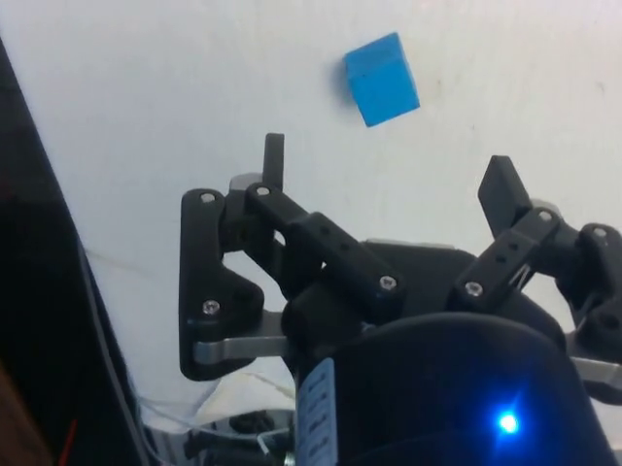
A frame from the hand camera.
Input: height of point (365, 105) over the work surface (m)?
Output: 0.053 m
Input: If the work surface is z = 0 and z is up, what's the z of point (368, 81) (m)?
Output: 0.053 m
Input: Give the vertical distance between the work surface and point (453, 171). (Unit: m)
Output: 0.000 m
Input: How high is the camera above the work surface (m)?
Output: 0.511 m
